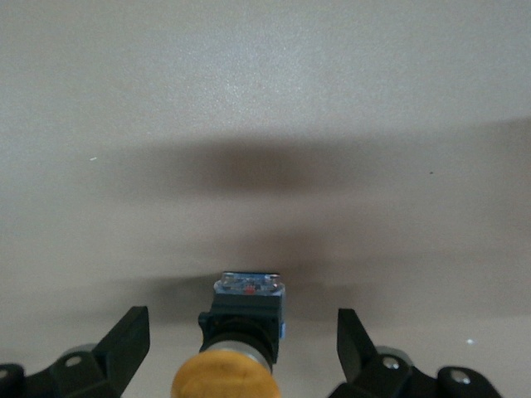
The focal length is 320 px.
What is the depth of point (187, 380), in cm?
10.9
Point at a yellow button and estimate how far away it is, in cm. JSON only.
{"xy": [224, 377], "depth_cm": 10.7}
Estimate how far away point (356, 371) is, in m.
0.12
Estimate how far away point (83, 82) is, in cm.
16.1
